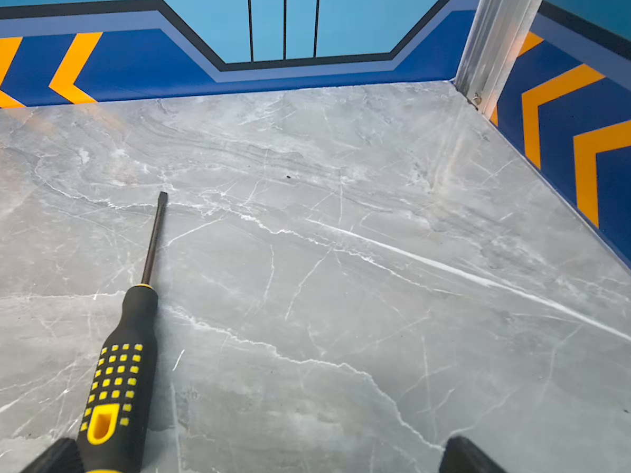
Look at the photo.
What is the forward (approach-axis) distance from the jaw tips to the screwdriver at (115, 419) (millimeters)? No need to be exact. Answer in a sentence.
That'd be 41 mm.
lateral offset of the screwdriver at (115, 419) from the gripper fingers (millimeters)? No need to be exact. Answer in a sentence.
I'd say 62 mm left.
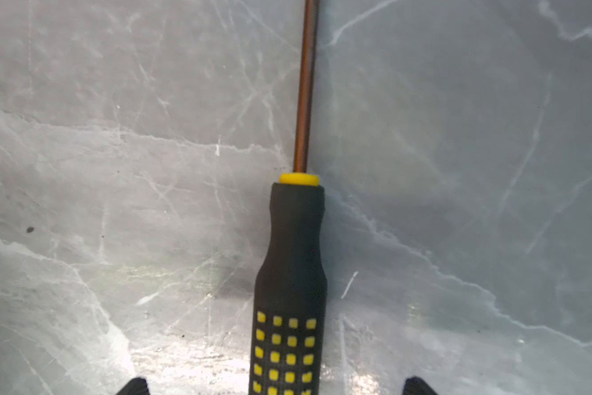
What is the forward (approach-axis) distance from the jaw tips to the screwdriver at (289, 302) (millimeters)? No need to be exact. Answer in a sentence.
That'd be 14 mm.
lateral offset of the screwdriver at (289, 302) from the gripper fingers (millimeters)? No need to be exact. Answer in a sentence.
I'd say 3 mm right.
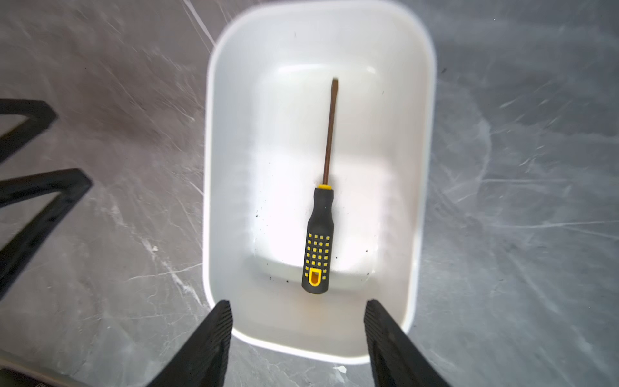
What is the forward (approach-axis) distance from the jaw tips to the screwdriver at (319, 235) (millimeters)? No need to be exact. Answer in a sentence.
That'd be 97 mm.
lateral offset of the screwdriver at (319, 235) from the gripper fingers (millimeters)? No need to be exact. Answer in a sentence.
I'd say 16 mm right.
